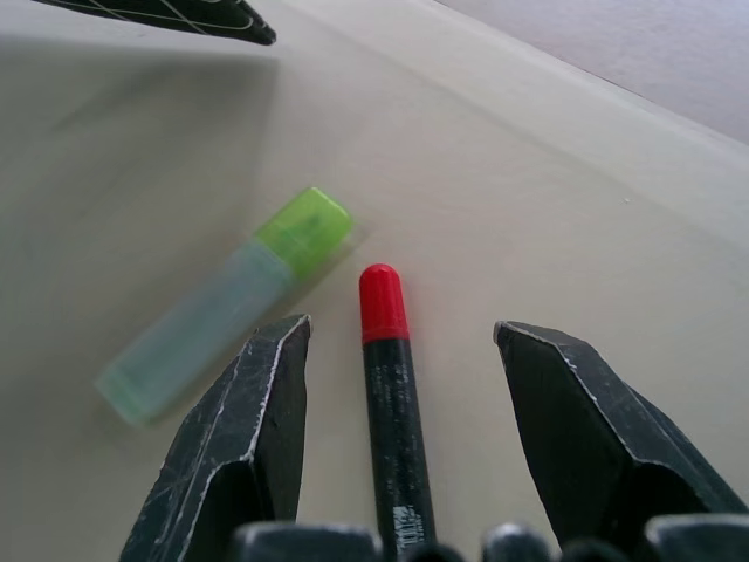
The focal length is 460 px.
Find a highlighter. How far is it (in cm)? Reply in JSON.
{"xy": [224, 309], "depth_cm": 16.5}
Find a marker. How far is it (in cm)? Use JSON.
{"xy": [392, 388], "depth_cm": 14.9}
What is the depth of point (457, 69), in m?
0.214
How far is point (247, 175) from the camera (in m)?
0.189
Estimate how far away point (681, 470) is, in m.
0.058
